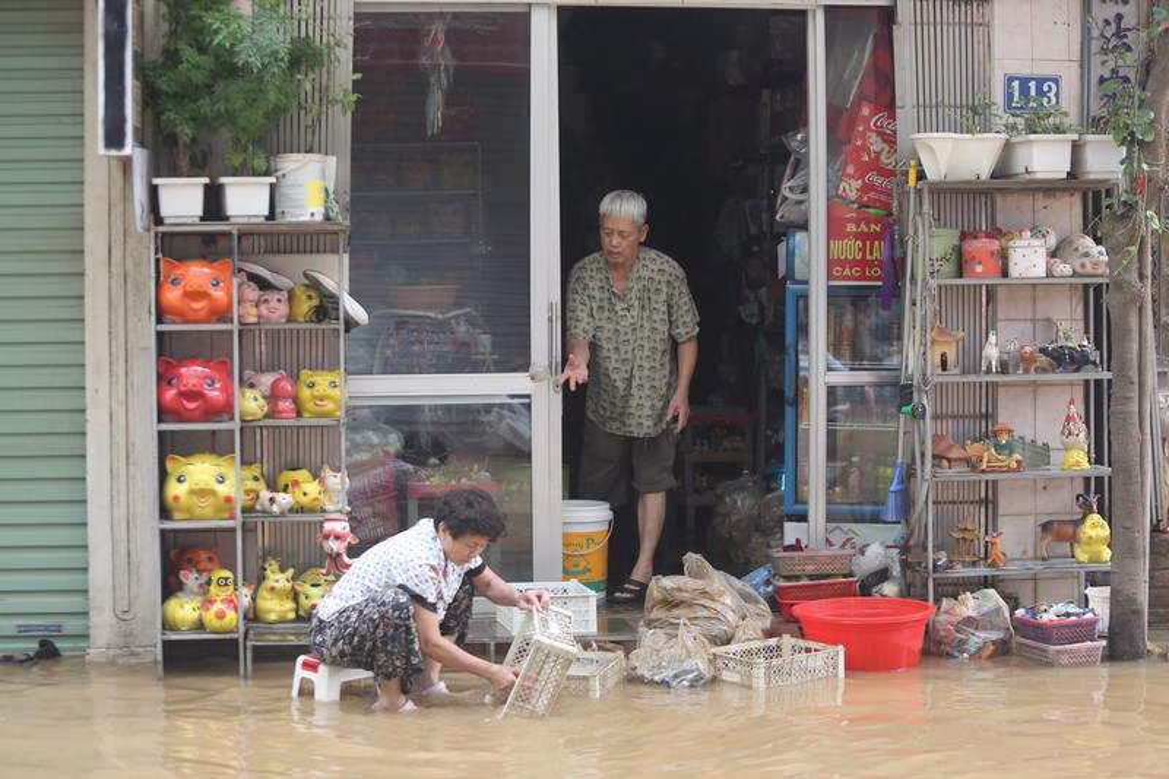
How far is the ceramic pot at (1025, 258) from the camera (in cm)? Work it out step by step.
Endpoints: (1027, 237), (1027, 278)
True size ≈ 19.7 cm
Size in the image = 278 - 237 = 41 px
Focal length ≈ 3200 px
Distance from the camera = focal length * true size / size in the image = 3200 * 19.7 / 41 = 1537.6 cm
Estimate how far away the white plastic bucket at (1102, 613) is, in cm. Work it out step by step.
Endpoints: (1099, 585), (1100, 636)
True size ≈ 24.2 cm
Size in the image = sqrt((1100 - 1099)^2 + (636 - 585)^2) = 51 px
Distance from the camera = focal length * true size / size in the image = 3200 * 24.2 / 51 = 1518.4 cm
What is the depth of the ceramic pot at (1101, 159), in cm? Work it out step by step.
Endpoints: (1072, 156), (1123, 156)
True size ≈ 24.5 cm
Size in the image = 1123 - 1072 = 51 px
Distance from the camera = focal length * true size / size in the image = 3200 * 24.5 / 51 = 1537.3 cm
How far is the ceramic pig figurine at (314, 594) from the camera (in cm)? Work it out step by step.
Endpoints: (330, 573), (298, 617)
True size ≈ 24.7 cm
Size in the image = sqrt((330 - 298)^2 + (617 - 573)^2) = 54 px
Distance from the camera = focal length * true size / size in the image = 3200 * 24.7 / 54 = 1463.7 cm
